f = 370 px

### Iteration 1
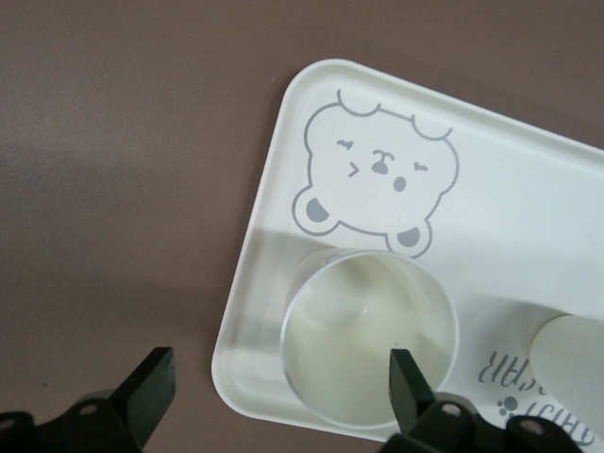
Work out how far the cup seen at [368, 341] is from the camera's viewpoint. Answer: 0.223 meters.
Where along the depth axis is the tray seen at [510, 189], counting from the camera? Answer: 0.240 meters.

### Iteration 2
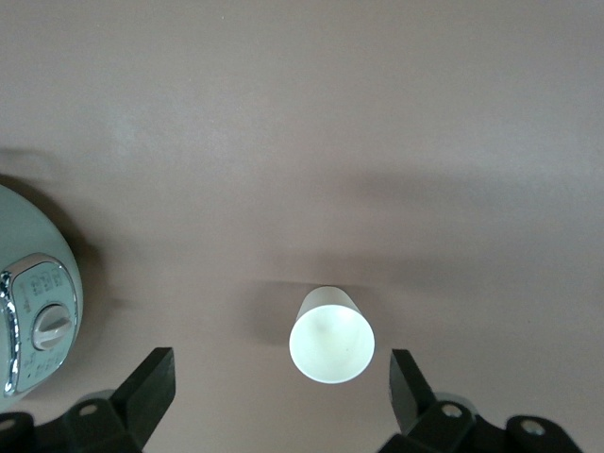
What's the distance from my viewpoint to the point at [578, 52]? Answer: 0.360 meters.
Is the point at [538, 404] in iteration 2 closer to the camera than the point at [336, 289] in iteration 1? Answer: No.
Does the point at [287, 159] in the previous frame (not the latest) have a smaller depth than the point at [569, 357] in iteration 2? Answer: Yes.
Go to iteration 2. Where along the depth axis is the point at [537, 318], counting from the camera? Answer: 0.412 meters.
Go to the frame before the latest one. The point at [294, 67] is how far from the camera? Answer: 0.220 meters.
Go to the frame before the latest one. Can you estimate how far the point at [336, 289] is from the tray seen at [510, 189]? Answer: 0.133 meters.
